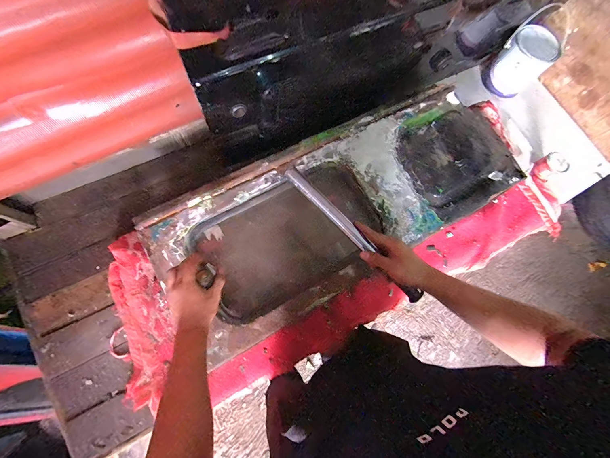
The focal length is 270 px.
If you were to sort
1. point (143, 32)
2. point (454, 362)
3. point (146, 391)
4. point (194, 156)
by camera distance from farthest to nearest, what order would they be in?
1. point (454, 362)
2. point (194, 156)
3. point (146, 391)
4. point (143, 32)

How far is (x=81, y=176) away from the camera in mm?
632

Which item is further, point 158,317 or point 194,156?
point 194,156

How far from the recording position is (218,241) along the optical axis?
65.7 centimetres

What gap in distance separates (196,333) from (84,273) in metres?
0.429

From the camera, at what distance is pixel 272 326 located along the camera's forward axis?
599 millimetres

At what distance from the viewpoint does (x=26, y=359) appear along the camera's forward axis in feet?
2.041

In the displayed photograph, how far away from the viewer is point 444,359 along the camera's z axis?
4.372 feet

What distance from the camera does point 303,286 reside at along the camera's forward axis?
2.203ft

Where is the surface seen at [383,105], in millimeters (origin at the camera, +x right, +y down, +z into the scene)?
(223, -351, 765)

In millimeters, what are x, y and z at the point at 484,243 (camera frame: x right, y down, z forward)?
(523, 43, 784)

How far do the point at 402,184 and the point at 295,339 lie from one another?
0.491 m

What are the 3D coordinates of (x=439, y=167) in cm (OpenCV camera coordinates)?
(37.9, -17.4, 76.0)

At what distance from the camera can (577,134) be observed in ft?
3.034

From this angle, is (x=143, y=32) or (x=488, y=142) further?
(x=488, y=142)

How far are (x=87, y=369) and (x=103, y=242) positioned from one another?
293 mm

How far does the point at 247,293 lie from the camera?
2.147 ft

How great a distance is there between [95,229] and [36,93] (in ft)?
1.172

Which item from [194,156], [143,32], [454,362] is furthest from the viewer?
[454,362]

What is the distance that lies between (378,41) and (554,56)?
21.61 inches

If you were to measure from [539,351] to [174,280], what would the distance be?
574mm

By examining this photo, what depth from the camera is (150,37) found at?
46.6cm

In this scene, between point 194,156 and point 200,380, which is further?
point 194,156
